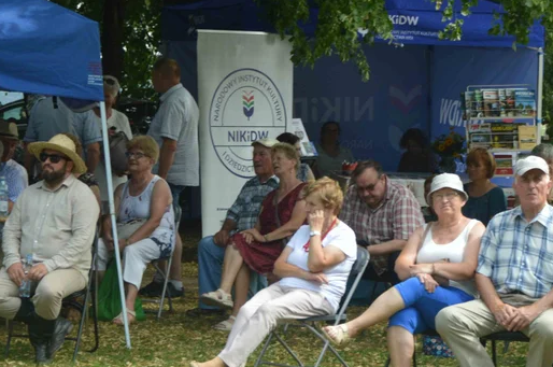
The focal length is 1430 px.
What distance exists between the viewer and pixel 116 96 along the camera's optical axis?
1226cm

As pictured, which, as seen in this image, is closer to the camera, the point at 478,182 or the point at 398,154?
the point at 478,182

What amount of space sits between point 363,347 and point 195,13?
496 cm

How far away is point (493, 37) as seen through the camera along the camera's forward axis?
13.0 meters

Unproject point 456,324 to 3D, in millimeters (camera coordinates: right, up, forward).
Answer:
(947, -740, 7462)

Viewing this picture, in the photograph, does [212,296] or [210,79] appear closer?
[212,296]

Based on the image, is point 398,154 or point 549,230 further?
point 398,154

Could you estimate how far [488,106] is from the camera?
12391mm

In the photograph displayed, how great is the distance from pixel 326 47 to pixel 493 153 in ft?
6.16

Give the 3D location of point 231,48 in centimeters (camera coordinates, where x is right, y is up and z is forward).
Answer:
(-37, 112, 1193)

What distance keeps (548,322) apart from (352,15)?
3886 mm

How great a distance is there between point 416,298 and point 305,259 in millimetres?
832

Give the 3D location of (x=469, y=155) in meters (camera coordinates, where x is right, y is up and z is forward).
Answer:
(1.38, 0.20, 10.15)

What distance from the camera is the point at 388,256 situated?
980 centimetres

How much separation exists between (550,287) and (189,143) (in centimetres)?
499

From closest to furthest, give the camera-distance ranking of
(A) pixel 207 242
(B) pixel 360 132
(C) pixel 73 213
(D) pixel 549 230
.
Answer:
(D) pixel 549 230
(C) pixel 73 213
(A) pixel 207 242
(B) pixel 360 132

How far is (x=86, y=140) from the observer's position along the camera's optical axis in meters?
12.0

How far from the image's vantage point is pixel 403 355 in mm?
7592

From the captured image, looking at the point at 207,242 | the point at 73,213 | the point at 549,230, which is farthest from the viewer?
the point at 207,242

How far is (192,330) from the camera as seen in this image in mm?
10282

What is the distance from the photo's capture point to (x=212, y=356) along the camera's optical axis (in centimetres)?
927

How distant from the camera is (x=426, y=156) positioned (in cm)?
1424

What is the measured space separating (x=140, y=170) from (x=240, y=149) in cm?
165
